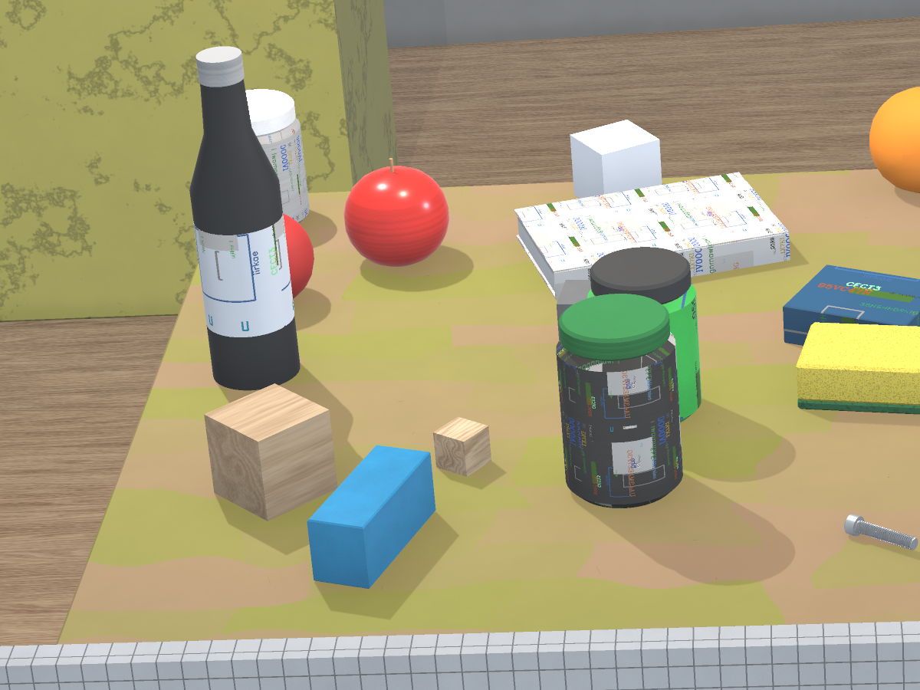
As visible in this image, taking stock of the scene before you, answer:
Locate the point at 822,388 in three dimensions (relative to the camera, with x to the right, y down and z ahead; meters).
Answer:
(0.233, 0.028, 2.044)

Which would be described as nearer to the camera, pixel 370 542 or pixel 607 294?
pixel 370 542

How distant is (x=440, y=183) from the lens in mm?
4715

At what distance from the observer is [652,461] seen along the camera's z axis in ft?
6.363

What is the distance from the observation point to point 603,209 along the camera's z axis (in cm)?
231.7

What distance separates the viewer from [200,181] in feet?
6.867

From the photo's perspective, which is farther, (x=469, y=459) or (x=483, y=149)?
(x=483, y=149)

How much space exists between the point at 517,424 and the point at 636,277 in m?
0.133

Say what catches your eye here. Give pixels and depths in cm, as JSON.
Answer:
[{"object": "jar", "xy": [619, 400], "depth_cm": 191.6}, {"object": "box", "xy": [852, 301], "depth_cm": 213.0}]

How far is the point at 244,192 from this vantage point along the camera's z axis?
82.11 inches

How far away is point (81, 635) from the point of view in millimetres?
1869

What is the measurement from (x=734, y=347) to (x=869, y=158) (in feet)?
8.451

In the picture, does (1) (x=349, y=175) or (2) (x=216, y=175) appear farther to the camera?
(1) (x=349, y=175)

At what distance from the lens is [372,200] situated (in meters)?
2.271

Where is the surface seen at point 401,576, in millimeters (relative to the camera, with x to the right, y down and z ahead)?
(-35, 139, 1902)

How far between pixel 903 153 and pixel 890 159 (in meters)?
0.013

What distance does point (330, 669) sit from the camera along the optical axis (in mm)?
1611

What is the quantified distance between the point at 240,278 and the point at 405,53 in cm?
314.7
